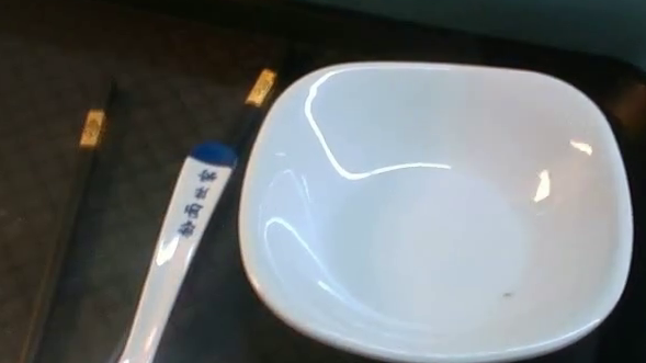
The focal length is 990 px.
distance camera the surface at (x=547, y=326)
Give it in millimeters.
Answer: Maybe 303 millimeters.
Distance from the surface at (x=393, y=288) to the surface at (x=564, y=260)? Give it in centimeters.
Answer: Roughly 5.8 centimeters in a straight line.
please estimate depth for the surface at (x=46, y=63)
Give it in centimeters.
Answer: It's about 42.2 centimeters away.
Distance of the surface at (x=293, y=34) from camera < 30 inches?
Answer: yes
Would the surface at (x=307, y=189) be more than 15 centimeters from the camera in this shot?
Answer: yes
